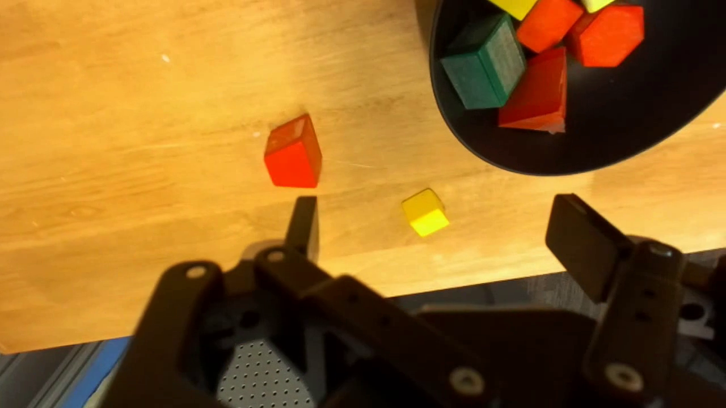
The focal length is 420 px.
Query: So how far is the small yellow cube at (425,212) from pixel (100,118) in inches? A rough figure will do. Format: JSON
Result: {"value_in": 10}
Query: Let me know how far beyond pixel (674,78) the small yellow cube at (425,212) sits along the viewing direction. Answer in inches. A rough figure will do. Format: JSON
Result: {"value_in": 3}
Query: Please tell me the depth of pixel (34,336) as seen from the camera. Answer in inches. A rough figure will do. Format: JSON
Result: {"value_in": 17}
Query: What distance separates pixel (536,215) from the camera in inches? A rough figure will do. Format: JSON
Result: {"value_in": 14}
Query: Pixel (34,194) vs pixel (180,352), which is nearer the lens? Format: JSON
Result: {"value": "pixel (180,352)"}
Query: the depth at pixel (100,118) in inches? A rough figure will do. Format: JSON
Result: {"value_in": 12}
